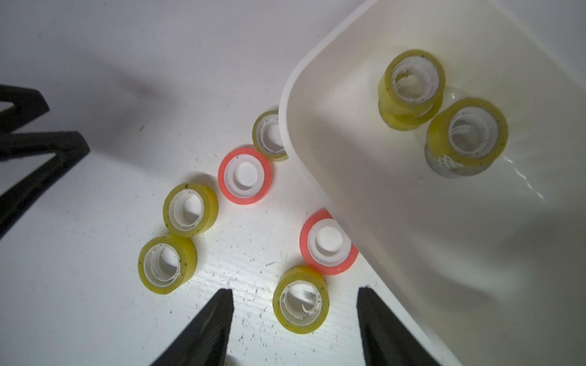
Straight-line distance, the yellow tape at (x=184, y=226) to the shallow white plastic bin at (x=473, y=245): 261 millimeters.
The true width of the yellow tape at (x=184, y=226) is 49 millimeters.
